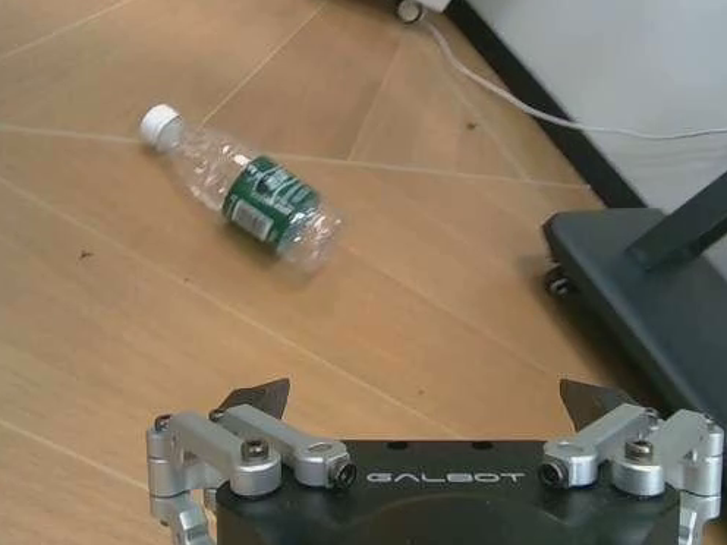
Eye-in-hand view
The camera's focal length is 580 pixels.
Pixel (74, 214) is how far from pixel (450, 126) (metres)?
=> 0.598 metres
How far off is pixel (66, 419) from pixel (598, 79) (metres)?
=> 1.034 metres
what is distance of pixel (74, 214) to the camera
I need it in metres.
=> 0.402 metres
Distance of pixel (450, 126) from the lens (metres)?
=> 0.865 metres
So how far away from us is pixel (598, 79) in this picture (metres)?
=> 1.035 metres
From the camera, how far is pixel (399, 303) (metres)?
=> 0.525 metres
Is pixel (422, 141) in excess of 0.6 metres from the lens? Reply YES or NO.
=> YES
